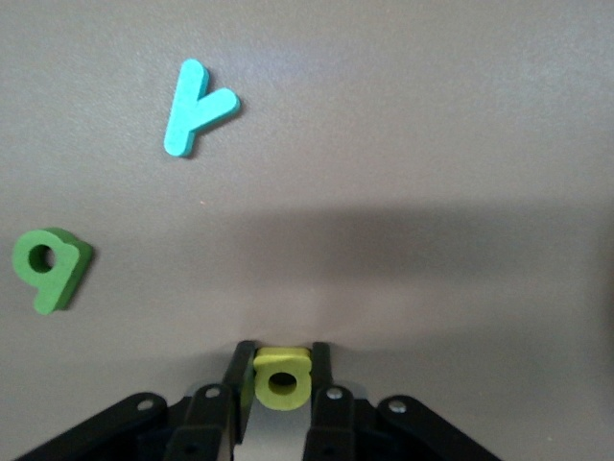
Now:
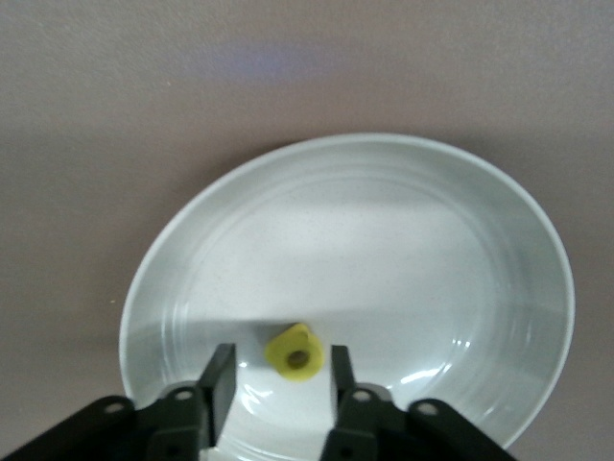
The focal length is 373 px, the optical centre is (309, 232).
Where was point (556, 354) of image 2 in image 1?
out of view
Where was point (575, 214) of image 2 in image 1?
out of view
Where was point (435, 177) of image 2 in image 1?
out of view
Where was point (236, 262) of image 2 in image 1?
out of view
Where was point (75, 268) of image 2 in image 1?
[589, 203]
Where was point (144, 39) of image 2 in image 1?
out of view
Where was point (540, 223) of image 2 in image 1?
out of view
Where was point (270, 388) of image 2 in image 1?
out of view
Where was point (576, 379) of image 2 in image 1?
out of view
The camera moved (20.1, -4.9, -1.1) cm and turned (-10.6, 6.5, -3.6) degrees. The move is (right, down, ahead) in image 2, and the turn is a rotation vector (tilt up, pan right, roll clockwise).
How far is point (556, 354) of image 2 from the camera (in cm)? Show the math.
Match in image 1: out of view, so can't triangulate
Estimated depth ≈ 17.2 cm
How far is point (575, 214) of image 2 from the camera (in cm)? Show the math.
Match in image 1: out of view, so can't triangulate
Estimated depth ≈ 17.6 cm
